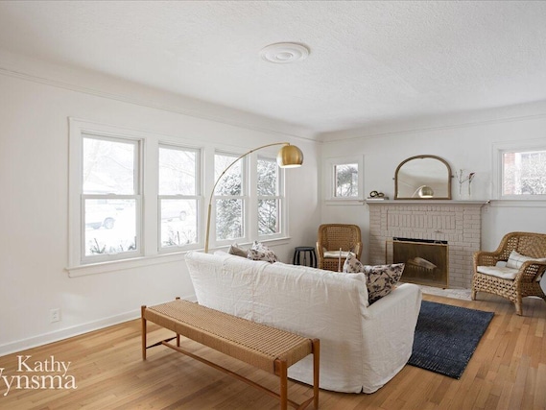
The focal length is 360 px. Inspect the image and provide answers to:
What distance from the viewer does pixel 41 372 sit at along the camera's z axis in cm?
269

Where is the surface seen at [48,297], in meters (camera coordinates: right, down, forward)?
(-2.03, 0.83, 3.23)

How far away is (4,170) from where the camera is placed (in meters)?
2.96

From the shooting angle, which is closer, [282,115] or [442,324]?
[442,324]

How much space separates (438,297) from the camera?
189 inches

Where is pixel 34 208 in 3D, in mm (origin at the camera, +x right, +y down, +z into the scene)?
(-2099, 34, 3138)

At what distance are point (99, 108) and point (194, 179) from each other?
4.58ft

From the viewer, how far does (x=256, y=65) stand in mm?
3292

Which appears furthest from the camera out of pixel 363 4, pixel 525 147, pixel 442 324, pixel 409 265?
pixel 409 265

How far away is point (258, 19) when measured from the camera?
2441 millimetres

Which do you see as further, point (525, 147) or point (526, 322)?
point (525, 147)

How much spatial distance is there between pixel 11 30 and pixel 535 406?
436 centimetres

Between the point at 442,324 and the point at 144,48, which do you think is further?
the point at 442,324

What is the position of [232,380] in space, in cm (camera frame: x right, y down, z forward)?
(-29, 127, 259)

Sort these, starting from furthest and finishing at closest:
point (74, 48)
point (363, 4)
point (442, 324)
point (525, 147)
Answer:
point (525, 147), point (442, 324), point (74, 48), point (363, 4)

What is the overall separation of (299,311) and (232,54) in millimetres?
2142

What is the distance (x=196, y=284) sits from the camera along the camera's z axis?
3.31m

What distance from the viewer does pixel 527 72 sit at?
11.4 feet

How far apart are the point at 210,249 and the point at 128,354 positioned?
1.90 metres

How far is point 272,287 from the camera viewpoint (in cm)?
260

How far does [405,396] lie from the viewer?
2.38 m

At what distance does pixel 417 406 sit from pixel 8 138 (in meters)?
3.68

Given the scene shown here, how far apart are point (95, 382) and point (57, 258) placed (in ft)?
4.27
